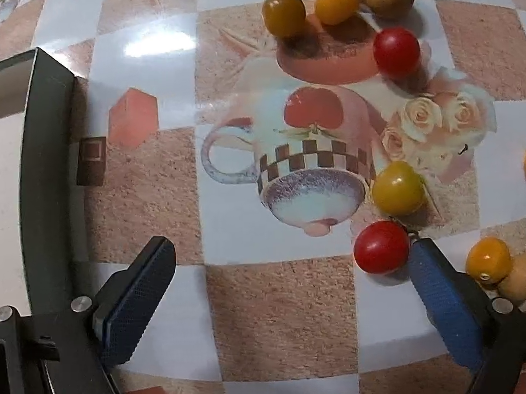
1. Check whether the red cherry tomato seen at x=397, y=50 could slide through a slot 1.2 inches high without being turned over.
yes
